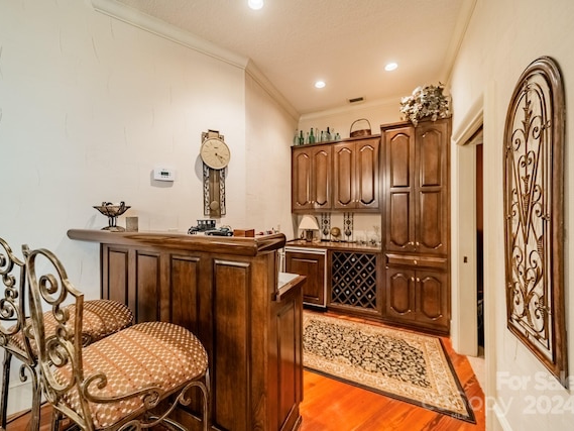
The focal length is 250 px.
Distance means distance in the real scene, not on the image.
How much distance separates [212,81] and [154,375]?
8.58 feet

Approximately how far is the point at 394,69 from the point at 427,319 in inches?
114

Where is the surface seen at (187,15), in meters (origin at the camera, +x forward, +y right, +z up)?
(2.15, -0.87, 1.73)

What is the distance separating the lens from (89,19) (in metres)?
1.86

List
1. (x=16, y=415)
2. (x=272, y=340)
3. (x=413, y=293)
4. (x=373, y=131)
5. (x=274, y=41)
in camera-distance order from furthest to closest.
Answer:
(x=373, y=131) > (x=413, y=293) > (x=274, y=41) > (x=16, y=415) > (x=272, y=340)

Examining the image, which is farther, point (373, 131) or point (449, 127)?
point (373, 131)

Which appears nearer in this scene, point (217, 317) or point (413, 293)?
point (217, 317)

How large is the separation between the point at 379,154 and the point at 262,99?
1.72 metres

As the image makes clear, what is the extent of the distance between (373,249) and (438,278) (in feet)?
2.41

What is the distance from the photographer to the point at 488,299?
1581mm

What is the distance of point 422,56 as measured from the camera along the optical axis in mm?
2748

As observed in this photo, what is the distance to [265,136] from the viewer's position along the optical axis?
10.9ft

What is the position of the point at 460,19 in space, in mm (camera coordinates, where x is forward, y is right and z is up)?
(2171, 1448, 1641)

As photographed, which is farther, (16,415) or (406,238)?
(406,238)

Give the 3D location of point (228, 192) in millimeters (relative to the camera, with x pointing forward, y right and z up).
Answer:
(2705, -643, 250)

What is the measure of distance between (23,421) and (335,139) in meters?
4.13

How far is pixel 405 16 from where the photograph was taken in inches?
86.7

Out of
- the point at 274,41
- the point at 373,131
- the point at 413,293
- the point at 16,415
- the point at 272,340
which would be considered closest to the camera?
the point at 272,340

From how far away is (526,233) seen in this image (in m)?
1.14

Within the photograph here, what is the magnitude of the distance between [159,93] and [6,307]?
1.89 metres

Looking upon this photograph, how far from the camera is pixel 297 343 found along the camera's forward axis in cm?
152

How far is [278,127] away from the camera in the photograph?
12.2 feet

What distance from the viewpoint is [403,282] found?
9.91 feet
